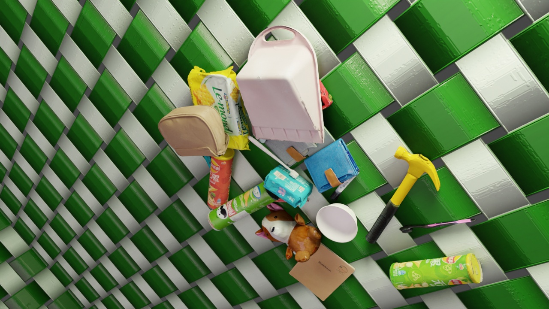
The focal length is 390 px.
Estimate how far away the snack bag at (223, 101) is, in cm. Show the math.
Opposite edges: (193, 66), (248, 149)
Actual size ≈ 28.2 cm
Size in pixels = √((248 - 193)² + (149 - 66)²) = 100 px
Distance from the camera = focal length · actual size / size in pixels = 390 · 28.2 / 100 = 110.0 cm
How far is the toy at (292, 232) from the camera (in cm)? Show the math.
Opposite edges: (266, 206), (319, 247)
Actual size ≈ 19.9 cm
Size in pixels = √((319 - 266)² + (247 - 206)²) = 67 px
Distance from the camera = focal length · actual size / size in pixels = 390 · 19.9 / 67 = 115.8 cm
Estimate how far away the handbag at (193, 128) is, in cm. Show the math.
Opposite edges: (159, 131), (224, 131)
Actual size ≈ 18.3 cm
Size in pixels = 224 - 159 = 65 px
Distance from the camera = focal length · actual size / size in pixels = 390 · 18.3 / 65 = 109.8 cm
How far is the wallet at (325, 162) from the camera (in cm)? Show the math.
Opposite edges: (310, 176), (351, 154)
Actual size ≈ 12.1 cm
Size in pixels = √((351 - 310)² + (176 - 154)²) = 47 px
Distance from the camera = focal length · actual size / size in pixels = 390 · 12.1 / 47 = 100.4 cm
